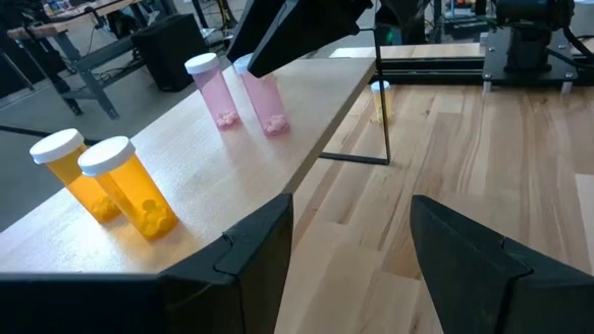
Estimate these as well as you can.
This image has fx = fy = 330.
Sighting down the gripper, is the pink bottle at 261,88 within 40 mm of that line? Yes or no?
No

side-to-side offset of the white cap at 62,142 from fingertips
Left: 168 mm

What's the distance to the pink bottle at 261,88 from the camera position?
250 mm

In the direction the gripper is pointing, how far off is the white cap at 62,142?
87 mm

